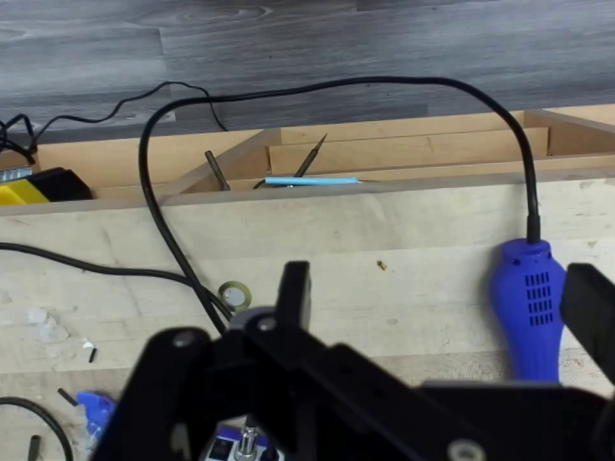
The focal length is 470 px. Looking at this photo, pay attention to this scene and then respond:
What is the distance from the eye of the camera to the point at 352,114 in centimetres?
123.4

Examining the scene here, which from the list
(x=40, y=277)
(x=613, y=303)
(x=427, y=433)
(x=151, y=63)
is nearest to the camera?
(x=427, y=433)

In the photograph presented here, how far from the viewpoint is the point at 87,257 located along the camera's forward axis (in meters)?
0.379

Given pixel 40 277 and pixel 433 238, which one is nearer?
pixel 433 238

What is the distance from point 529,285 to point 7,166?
0.766 meters

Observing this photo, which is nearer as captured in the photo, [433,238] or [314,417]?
[314,417]

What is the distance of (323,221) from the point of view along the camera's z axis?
34.7 cm

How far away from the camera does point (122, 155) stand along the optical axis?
47.19 inches

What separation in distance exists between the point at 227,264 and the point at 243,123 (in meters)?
0.969

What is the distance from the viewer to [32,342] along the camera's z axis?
0.411 m

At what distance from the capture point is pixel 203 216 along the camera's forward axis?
0.358 meters

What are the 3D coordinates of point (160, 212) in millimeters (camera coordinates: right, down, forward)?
(-108, -13, 361)

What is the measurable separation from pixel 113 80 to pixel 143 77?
0.080 m

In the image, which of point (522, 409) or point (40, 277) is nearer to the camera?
point (522, 409)

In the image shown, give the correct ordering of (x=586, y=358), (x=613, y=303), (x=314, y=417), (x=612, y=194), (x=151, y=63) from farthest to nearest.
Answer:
1. (x=151, y=63)
2. (x=586, y=358)
3. (x=612, y=194)
4. (x=613, y=303)
5. (x=314, y=417)

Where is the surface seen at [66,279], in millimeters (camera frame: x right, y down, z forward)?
(-187, 39, 388)

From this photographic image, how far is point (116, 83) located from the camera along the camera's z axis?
1.290 meters

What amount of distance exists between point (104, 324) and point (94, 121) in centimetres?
108.5

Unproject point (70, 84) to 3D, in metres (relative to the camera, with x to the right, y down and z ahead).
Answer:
(-0.622, -0.385, 1.307)

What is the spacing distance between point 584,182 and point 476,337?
0.464 feet

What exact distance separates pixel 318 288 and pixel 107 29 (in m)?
1.166

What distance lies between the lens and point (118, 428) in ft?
0.279

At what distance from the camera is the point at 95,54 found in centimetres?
127.5
